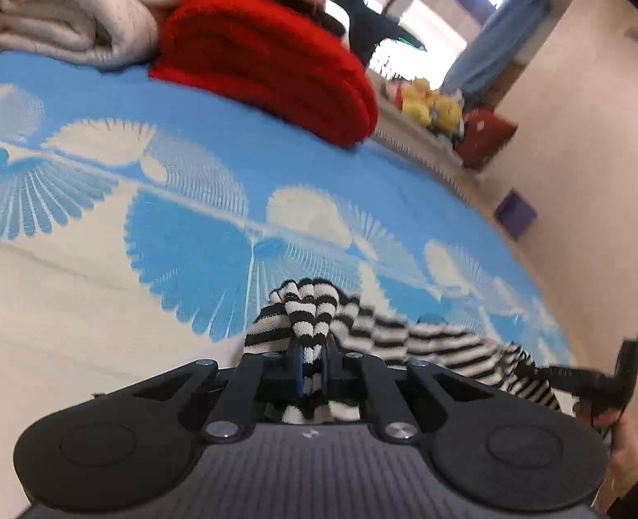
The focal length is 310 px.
Give the depth of the spot at column 414, row 84 relative to the camera. No need to be exact.
Answer: approx. 129 centimetres
Say whether the spot at column 523, row 155 is located less than 60 centimetres from the camera that shot this. Reply YES or NO.
Answer: NO
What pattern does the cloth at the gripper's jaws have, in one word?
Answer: Striped
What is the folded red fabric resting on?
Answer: The blue and cream bedspread
Say which is nearer to the lens: the folded red knit near column 272, row 63 or the blue-and-cream bedspread near column 178, row 247.
Answer: the blue-and-cream bedspread
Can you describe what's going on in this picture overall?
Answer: A black gripper is holding a black-and-white cloth over a bed covered with a blue and cream spread. Folded textiles, one of them bright red, sit at the far side of the bed, and a second black device held by a hand is at the right edge. Behind the bed are a bright window, a blue curtain and a pale floor.
How far does the camera sit from the spot at column 69, row 284? No need to be exact.
Answer: approx. 16 centimetres
